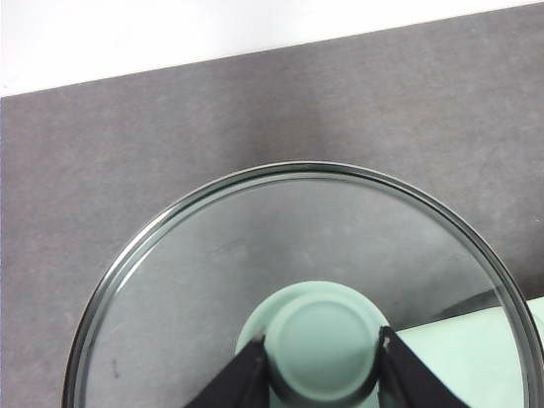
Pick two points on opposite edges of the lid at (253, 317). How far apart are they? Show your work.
Real size ≈ 15.2 cm
Edges: (84, 317), (529, 317)
Size in pixels = 529 - 84 = 445 px
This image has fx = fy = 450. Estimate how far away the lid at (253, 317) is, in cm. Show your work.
Depth = focal length * real size / size in pixels = 450 * 15.2 / 445 = 15.4 cm
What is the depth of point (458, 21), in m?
0.49
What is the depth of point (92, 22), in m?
0.38
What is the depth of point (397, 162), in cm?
43.0
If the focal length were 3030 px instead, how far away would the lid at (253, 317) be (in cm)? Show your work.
Depth = focal length * real size / size in pixels = 3030 * 15.2 / 445 = 103.5 cm
